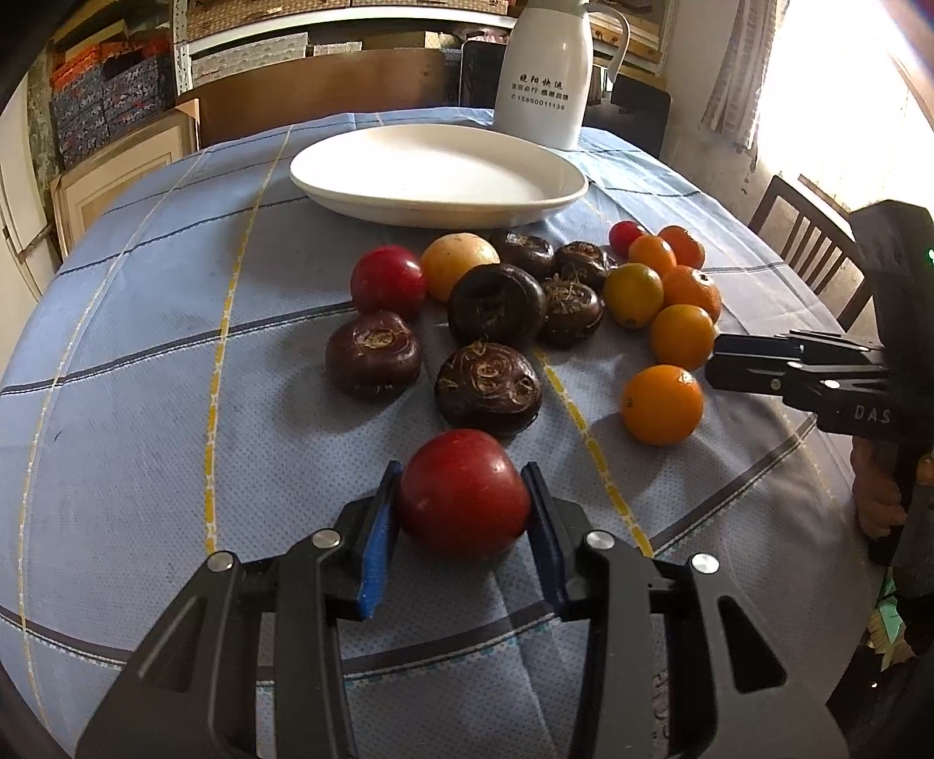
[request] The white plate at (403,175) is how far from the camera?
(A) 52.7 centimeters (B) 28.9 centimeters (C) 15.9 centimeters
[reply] (B) 28.9 centimeters
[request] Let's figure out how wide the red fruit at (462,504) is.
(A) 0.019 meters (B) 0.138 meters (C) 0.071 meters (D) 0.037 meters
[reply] (D) 0.037 meters
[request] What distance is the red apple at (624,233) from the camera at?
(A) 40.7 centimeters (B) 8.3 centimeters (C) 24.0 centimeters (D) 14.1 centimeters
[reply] (C) 24.0 centimeters
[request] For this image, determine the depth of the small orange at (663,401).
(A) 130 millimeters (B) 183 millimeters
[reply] (A) 130 millimeters
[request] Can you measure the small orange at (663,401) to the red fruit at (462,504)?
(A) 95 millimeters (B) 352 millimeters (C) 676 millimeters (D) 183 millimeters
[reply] (A) 95 millimeters
